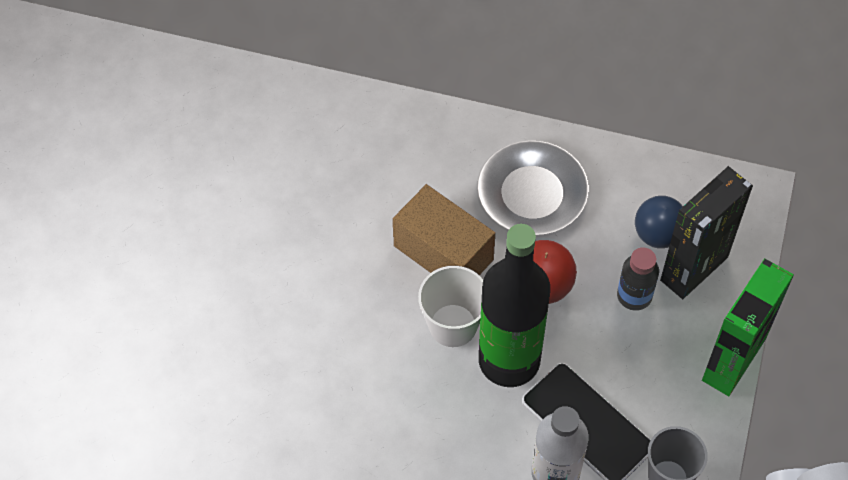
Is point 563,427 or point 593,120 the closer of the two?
point 563,427

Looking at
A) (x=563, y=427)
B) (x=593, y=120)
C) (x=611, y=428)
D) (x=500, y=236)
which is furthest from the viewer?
(x=593, y=120)

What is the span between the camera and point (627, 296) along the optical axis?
6.030 feet

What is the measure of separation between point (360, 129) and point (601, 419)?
1.684 ft

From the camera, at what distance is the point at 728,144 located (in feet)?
9.784

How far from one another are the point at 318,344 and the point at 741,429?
51.9 cm

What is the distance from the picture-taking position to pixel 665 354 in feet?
6.008

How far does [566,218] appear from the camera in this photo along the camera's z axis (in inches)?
75.23

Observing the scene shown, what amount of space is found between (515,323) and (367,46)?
1545mm

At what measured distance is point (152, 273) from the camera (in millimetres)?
1893

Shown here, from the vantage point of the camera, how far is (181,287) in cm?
188.2

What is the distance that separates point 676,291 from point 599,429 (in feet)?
0.697

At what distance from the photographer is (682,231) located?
69.17 inches

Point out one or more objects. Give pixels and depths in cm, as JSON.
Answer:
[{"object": "cup", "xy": [676, 455], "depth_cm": 174.4}, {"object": "box", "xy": [746, 326], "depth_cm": 166.2}]

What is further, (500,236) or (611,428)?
(500,236)

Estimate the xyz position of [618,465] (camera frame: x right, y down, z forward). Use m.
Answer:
(0.227, 0.263, 1.752)

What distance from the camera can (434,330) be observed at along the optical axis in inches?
70.84

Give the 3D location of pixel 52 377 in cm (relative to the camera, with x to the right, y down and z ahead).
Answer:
(-45.1, 16.7, 182.3)
